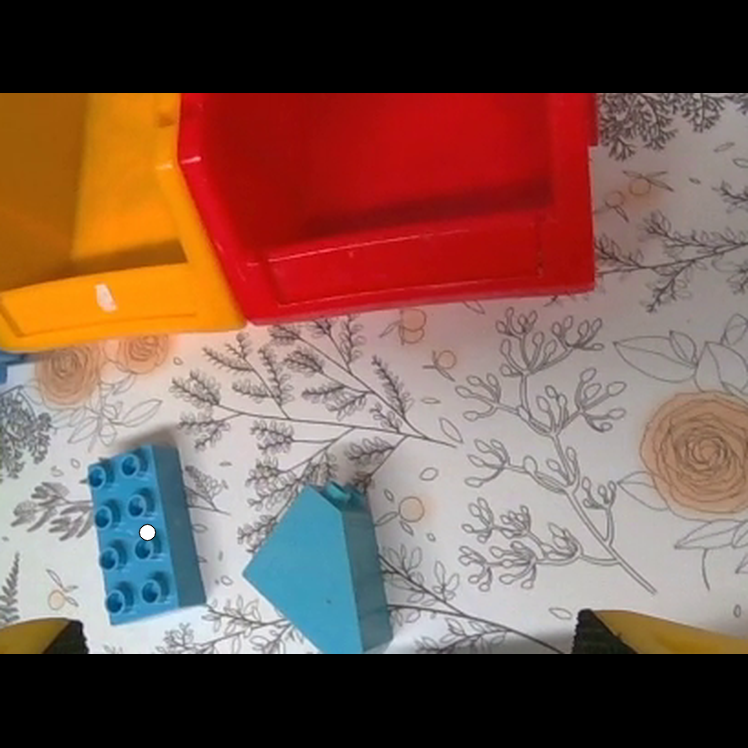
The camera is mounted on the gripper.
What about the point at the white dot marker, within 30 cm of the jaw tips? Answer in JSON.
{"value": true}

